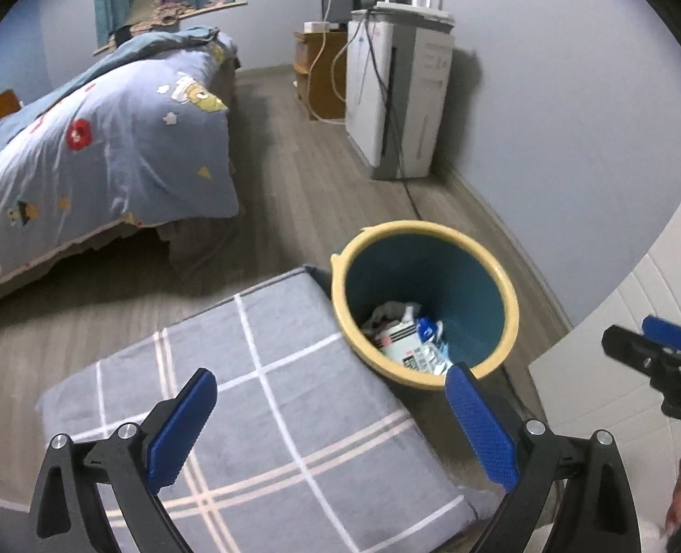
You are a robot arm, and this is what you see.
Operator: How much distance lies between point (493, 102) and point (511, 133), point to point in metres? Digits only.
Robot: 0.117
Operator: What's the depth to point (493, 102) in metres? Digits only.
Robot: 0.634
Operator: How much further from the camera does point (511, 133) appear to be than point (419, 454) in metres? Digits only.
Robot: 0.357
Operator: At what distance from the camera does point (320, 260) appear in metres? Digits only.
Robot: 0.735
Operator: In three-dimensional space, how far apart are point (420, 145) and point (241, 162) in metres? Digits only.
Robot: 0.700
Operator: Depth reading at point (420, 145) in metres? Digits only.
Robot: 0.905
